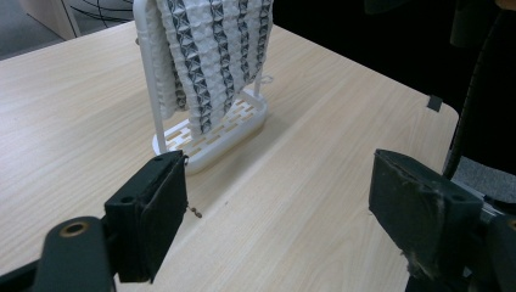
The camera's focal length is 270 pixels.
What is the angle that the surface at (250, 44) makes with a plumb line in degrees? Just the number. 4
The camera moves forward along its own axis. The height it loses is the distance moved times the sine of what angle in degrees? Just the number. 48
